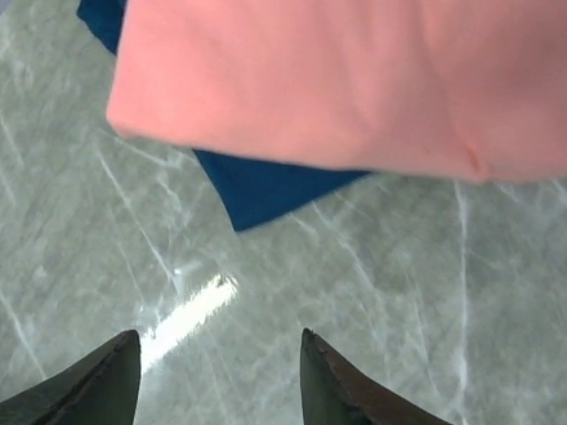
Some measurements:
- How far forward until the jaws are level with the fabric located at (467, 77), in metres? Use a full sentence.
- Depth-wise, along the approach, the fabric located at (467, 77) lies in front of the fingers by 0.126 m.
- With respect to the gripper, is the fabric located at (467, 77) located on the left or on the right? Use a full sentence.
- To reach the fabric located at (467, 77), the hand has to go right.
